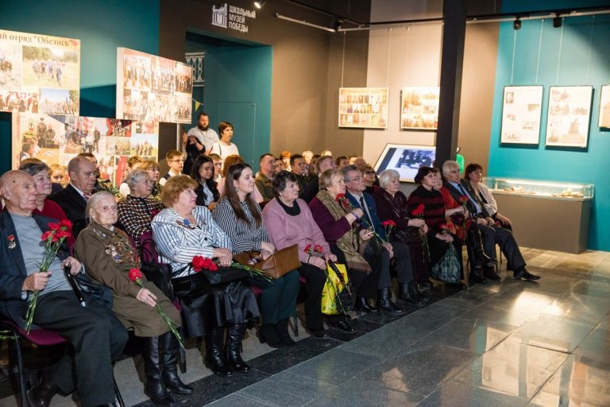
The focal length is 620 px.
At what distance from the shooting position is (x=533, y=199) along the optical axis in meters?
10.1

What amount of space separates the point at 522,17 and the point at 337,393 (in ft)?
27.6

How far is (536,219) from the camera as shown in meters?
10.0

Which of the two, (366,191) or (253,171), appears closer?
(366,191)

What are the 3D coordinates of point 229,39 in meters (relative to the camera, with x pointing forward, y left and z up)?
(10.55, 1.30, 2.80)

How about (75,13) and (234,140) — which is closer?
(75,13)

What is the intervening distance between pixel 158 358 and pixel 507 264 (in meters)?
5.40

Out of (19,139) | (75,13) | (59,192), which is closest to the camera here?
(59,192)

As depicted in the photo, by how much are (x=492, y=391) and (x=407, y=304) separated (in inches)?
86.2

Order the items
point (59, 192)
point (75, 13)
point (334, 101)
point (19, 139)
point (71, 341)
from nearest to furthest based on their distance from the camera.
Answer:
1. point (71, 341)
2. point (59, 192)
3. point (19, 139)
4. point (75, 13)
5. point (334, 101)

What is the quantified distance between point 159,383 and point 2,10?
5.05 m

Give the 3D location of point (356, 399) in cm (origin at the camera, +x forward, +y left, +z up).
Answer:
(389, -32, -123)

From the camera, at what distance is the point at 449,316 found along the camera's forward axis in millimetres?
5922

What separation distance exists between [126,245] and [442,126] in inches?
231

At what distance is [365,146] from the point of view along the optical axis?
12.8m

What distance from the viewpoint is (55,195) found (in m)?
4.87

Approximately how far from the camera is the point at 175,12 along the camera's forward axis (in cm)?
900

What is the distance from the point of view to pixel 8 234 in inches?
139

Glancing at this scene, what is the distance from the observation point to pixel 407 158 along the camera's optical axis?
475 inches

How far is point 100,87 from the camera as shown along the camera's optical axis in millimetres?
7949

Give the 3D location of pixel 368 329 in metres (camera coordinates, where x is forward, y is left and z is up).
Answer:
(5.39, -0.55, -1.10)

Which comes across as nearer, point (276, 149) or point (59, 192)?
point (59, 192)

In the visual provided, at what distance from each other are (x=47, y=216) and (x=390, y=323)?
10.1 feet
